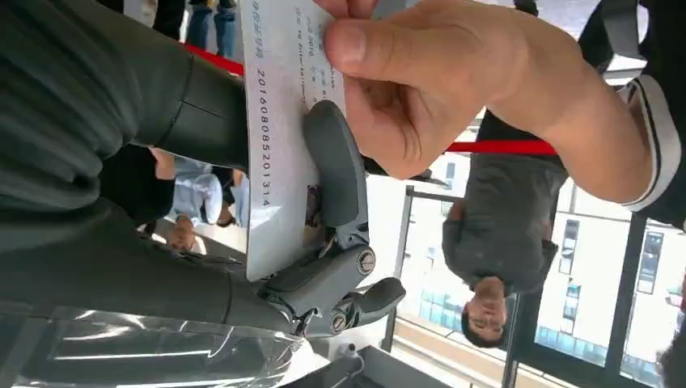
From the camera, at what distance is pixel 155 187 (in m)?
1.755

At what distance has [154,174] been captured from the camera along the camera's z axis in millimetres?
1742

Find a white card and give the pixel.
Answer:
(279, 121)

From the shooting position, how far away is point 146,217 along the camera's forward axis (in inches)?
68.97
